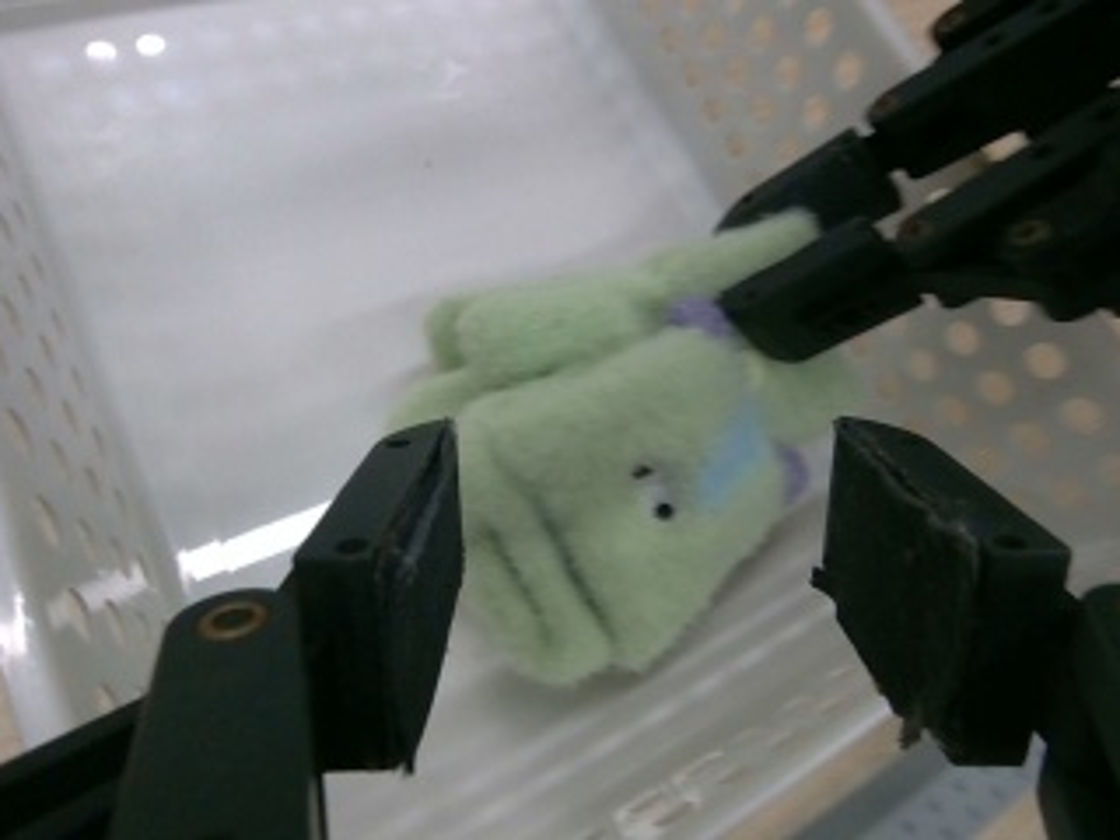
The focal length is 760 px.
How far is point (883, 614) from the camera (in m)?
0.09
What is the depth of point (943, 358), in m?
0.20
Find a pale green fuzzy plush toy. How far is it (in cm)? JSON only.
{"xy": [631, 425], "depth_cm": 15.8}
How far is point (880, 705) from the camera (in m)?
0.16
